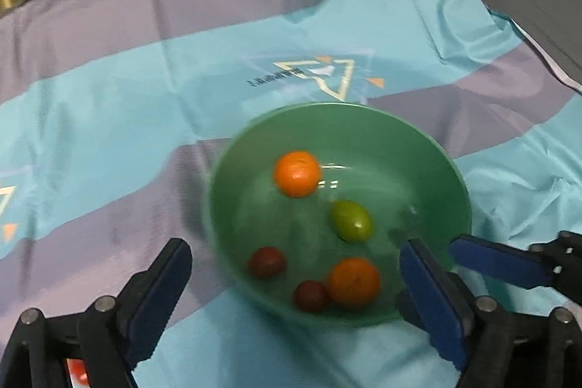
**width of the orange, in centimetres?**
4.6 cm.

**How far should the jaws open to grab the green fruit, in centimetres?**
3.8 cm.

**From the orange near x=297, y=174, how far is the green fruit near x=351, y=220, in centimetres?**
6.6 cm.

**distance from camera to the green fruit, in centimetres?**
25.8 cm.

